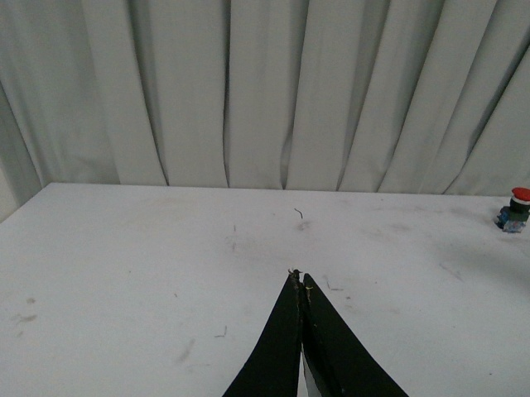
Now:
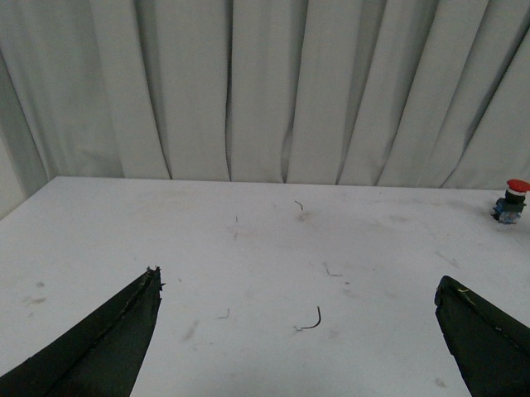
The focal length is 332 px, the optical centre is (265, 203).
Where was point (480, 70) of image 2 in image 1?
[485, 76]
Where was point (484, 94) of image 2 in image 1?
[489, 100]
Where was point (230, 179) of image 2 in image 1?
[228, 186]
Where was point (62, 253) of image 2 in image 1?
[55, 266]
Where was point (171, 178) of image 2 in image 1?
[167, 184]
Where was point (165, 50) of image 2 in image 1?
[160, 55]
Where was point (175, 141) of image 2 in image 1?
[172, 147]
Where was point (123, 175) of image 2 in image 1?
[119, 182]
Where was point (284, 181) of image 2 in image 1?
[283, 188]
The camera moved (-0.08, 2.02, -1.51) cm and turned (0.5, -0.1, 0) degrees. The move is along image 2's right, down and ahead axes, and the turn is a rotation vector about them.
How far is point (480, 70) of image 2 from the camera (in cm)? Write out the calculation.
Same point in image 1: (485, 76)
Lens distortion: small
Corrected for the turn = (485, 76) rotated by (-0.5, 0.1, 0) degrees = (485, 79)
Shift in y = 79 - 70 = 9 px, too small to triangulate
Depth by eye ~ 55.6 cm
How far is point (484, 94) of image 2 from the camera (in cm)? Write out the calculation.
Same point in image 1: (489, 100)
Lens distortion: small
Corrected for the turn = (489, 100) rotated by (-0.5, 0.1, 0) degrees = (489, 103)
Shift in y = 103 - 94 = 9 px, too small to triangulate
Depth by eye ~ 58.3 cm
